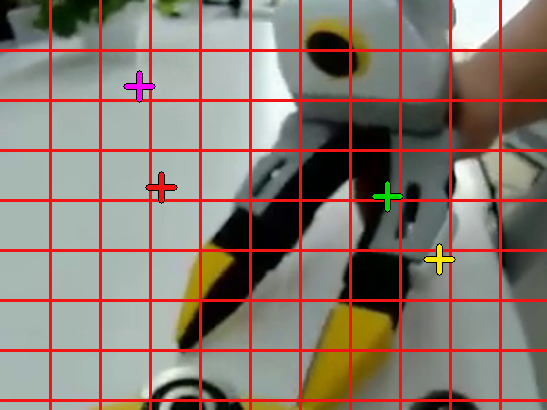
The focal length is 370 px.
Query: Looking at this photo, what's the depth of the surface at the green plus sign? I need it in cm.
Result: About 14.6 cm from the camera.
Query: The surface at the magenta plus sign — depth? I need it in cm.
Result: Roughly 51.4 cm.
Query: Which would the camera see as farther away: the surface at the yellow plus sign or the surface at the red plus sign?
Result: The farther one is the surface at the red plus sign.
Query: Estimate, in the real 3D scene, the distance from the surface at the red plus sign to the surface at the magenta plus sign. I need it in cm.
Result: Somewhere around 31.4 cm.
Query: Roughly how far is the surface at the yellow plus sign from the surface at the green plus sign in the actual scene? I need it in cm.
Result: 3.3 cm or so.
